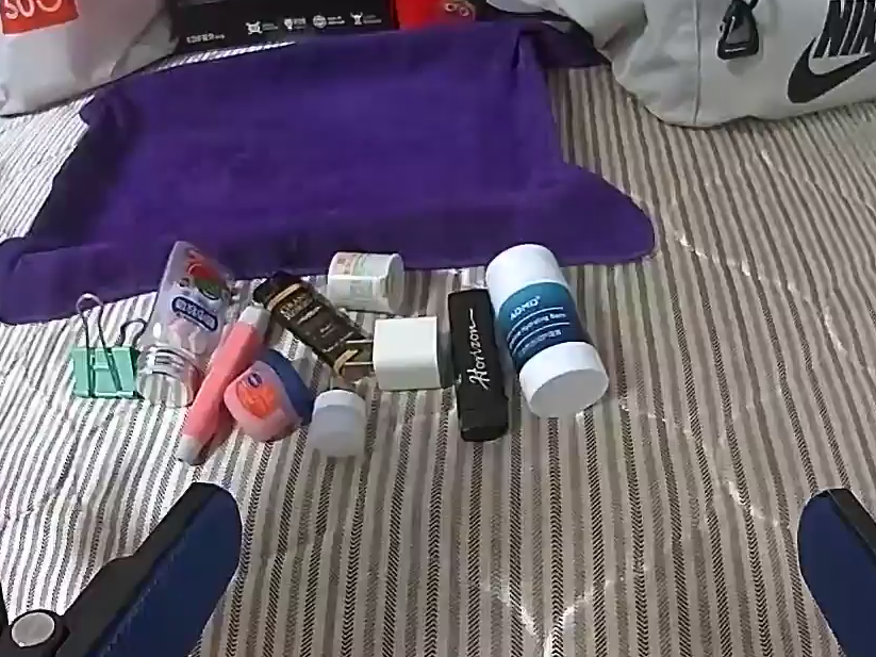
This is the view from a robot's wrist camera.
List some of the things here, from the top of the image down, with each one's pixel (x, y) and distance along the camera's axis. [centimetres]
- clear plastic tube: [191, 312], 29.5 cm
- pink tube: [242, 343], 29.8 cm
- green binder clip: [99, 370], 28.8 cm
- white blue bottle: [561, 374], 26.1 cm

